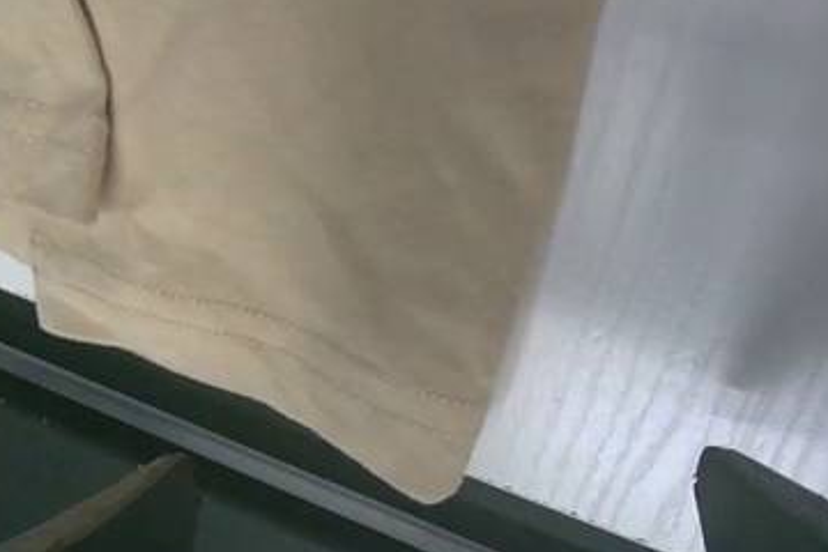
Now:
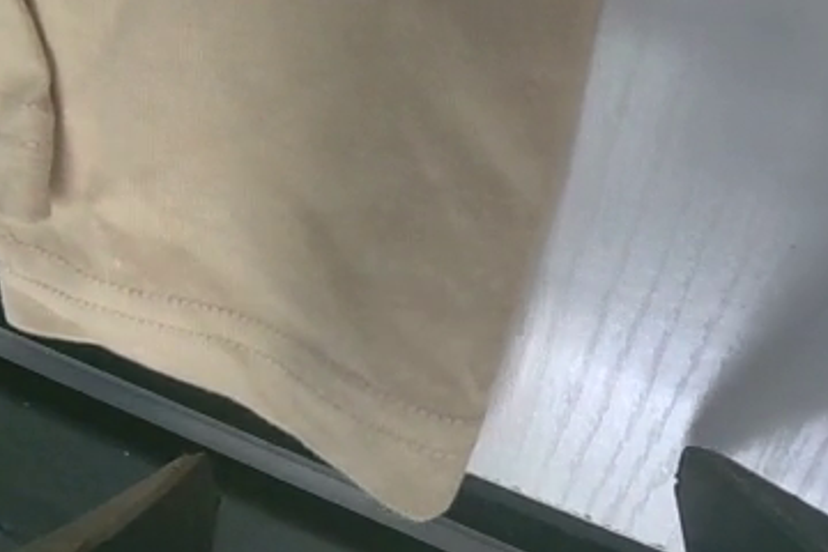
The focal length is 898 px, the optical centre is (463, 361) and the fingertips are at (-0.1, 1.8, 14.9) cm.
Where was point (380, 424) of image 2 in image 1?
[394, 410]
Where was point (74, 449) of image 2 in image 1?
[91, 462]
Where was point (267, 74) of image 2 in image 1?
[299, 90]
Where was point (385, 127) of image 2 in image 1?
[404, 135]
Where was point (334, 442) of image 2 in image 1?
[349, 430]
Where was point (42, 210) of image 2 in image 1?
[91, 212]
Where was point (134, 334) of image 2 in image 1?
[162, 336]
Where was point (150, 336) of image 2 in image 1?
[178, 338]
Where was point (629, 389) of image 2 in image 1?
[610, 388]
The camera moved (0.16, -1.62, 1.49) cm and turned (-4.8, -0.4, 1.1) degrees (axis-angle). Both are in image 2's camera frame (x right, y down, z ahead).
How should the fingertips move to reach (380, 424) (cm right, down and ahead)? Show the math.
Match in image 1: (394, 410)
Lens distortion: small
Corrected for the turn = (394, 410) rotated by (4.8, 0.4, -1.1) degrees = (401, 336)
Shift in y = 336 - 424 = -88 px
Pixels from centre = 336 - 361 = -25 px
Depth = (focal length · move down - pixels from centre · move ahead) / shift = (898 · (-1.62) - (-25) · 1.49) / (-88) = (-1454.76 - (-37.25)) / (-88) = -1417.51 / (-88) = 16.1 cm
Right of the camera = (x - centre x) · depth / focal length = (380 - 463) · 16.1 / 898 = -1.5 cm
Down from the camera = (y - centre y) · depth / focal length = (424 - 361) · 16.1 / 898 = 1.1 cm
Offset = (right, down, depth) - fingertips = (-1.5, 1.1, 16.1) - (-0.1, 1.8, 14.9) = (-1.4, -0.7, 1.2) cm
Between the fingers? maybe
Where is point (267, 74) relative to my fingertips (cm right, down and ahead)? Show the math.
Match in image 1: (299, 90)
Lens distortion: small
Corrected for the turn = (299, 90) rotated by (4.8, 0.4, -1.1) degrees = (295, 9)
Shift in y = 9 - 74 = -65 px
Pixels from centre = 9 - 361 = -352 px
Depth = (focal length · move down - pixels from centre · move ahead) / shift = (898 · (-1.62) - (-352) · 1.49) / (-65) = (-1454.76 - (-524.48)) / (-65) = -930.28 / (-65) = 14.3 cm
Right of the camera = (x - centre x) · depth / focal length = (267 - 463) · 14.3 / 898 = -3.1 cm
Down from the camera = (y - centre y) · depth / focal length = (74 - 361) · 14.3 / 898 = -4.6 cm
Offset = (right, down, depth) - fingertips = (-3.1, -4.6, 14.3) - (-0.1, 1.8, 14.9) = (-3.0, -6.4, -0.6) cm
Between the fingers? no
